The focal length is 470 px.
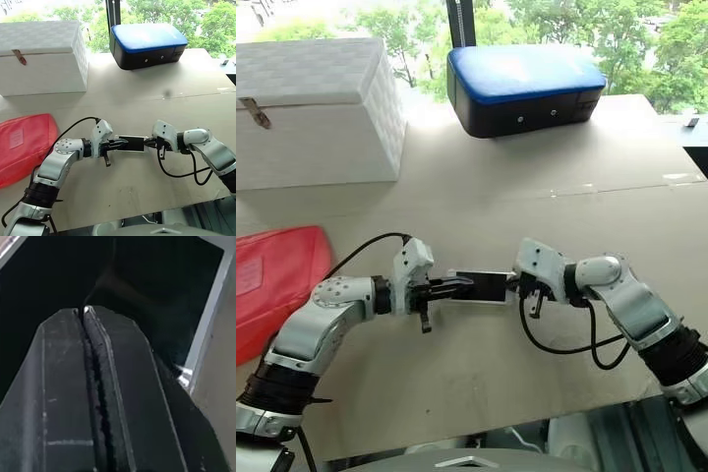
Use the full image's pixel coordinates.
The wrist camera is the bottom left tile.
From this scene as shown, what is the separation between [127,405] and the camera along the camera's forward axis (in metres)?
0.065

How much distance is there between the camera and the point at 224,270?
139mm

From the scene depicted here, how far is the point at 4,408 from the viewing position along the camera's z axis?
0.237ft

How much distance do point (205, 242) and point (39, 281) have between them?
0.055m

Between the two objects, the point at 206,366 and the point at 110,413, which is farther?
the point at 206,366

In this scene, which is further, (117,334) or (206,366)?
(206,366)

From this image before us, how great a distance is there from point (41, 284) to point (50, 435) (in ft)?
0.212

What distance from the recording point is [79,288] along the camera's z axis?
0.121 meters

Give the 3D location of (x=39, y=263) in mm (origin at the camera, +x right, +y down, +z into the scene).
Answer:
(-21, -24, 120)

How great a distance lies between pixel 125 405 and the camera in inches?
2.57

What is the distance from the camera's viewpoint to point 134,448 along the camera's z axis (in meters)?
0.061

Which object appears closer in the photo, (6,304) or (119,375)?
(119,375)

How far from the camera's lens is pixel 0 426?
0.222 ft

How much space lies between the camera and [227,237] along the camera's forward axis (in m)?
0.146

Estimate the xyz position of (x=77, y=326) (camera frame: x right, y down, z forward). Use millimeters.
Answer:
(-8, -5, 87)
